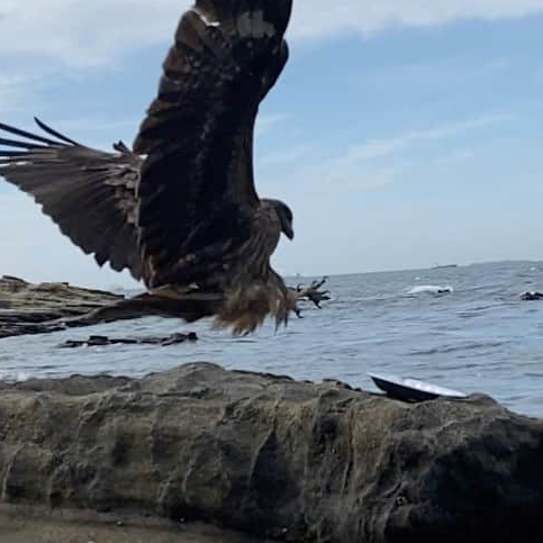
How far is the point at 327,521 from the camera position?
4383 mm

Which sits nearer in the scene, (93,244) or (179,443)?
(179,443)

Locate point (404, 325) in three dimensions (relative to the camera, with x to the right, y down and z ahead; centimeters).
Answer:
(262, 107, 2344)

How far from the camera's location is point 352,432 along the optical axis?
177 inches

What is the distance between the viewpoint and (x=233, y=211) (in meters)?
6.27

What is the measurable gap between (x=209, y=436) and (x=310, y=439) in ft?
1.35

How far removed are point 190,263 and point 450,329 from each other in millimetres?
14561

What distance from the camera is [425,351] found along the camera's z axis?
1554 centimetres

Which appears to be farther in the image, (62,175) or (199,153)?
(62,175)

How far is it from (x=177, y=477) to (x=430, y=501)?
1.02 metres

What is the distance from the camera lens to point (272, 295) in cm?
682

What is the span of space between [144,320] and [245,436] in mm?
27417

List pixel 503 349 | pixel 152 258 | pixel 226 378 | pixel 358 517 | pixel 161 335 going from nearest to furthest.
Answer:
1. pixel 358 517
2. pixel 226 378
3. pixel 152 258
4. pixel 503 349
5. pixel 161 335

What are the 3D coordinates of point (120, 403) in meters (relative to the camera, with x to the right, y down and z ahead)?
(-0.62, 0.54, 4.93)

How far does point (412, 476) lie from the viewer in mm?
4283

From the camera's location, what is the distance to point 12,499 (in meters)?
4.87

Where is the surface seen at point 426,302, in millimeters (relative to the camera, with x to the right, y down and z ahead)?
(4850, 986, 37060)

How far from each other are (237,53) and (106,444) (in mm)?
1862

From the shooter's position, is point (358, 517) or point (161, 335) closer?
point (358, 517)

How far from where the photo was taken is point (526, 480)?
4.35m

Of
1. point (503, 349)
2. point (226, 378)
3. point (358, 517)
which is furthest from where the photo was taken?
point (503, 349)

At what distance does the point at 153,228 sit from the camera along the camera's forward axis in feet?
20.4

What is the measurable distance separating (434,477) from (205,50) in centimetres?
229
